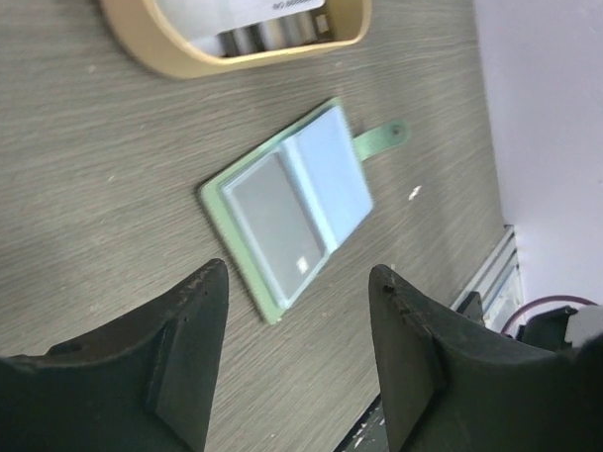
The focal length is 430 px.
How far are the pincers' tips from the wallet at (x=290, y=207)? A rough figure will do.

15 centimeters

